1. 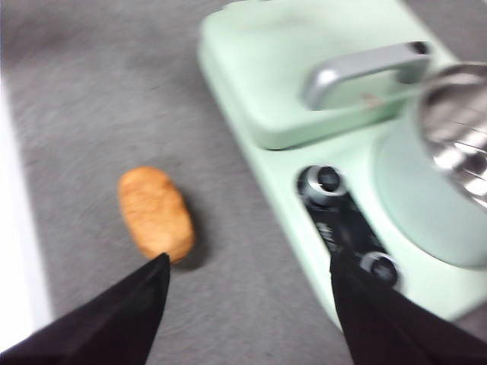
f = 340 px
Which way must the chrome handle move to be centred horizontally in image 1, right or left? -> left
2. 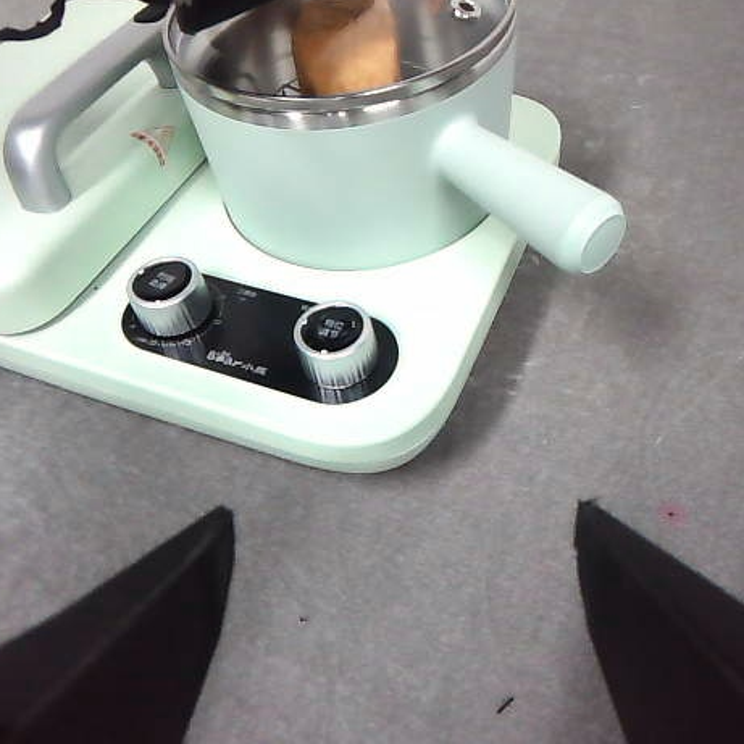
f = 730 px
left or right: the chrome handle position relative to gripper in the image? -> left
